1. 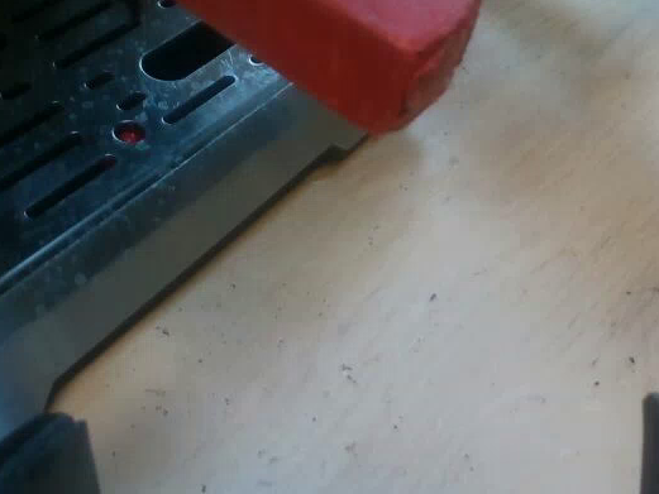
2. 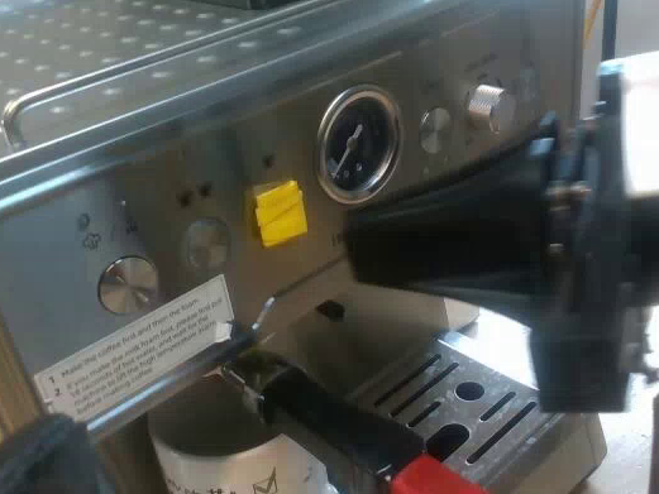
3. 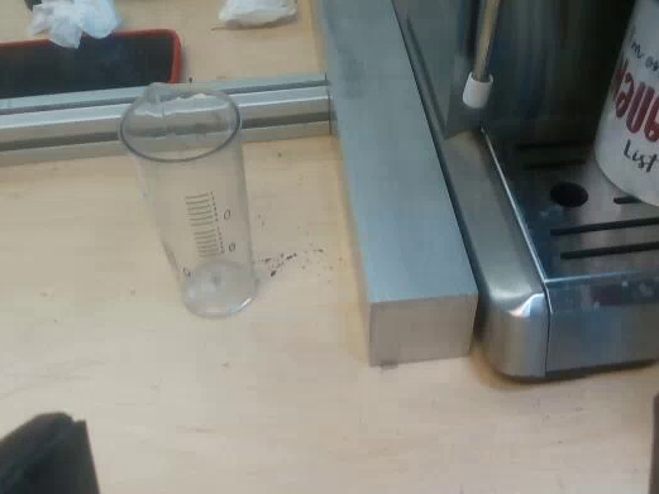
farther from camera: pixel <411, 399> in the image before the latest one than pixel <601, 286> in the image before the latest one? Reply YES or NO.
YES
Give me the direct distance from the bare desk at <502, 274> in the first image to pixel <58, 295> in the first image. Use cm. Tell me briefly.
Just about 18.3 cm.
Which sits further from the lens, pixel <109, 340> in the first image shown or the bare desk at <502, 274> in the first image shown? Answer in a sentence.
The bare desk at <502, 274> in the first image shown is the more distant one.
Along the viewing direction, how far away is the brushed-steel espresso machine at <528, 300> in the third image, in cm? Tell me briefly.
Somewhere near 33.9 cm.
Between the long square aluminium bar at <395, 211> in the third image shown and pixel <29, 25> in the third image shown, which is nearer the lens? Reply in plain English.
Closer: the long square aluminium bar at <395, 211> in the third image shown
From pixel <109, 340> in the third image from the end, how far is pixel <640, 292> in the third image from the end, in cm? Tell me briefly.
Around 22.2 cm, point to point.
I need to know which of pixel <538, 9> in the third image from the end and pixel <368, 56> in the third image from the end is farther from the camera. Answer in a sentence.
Pixel <538, 9> in the third image from the end is the more distant one.
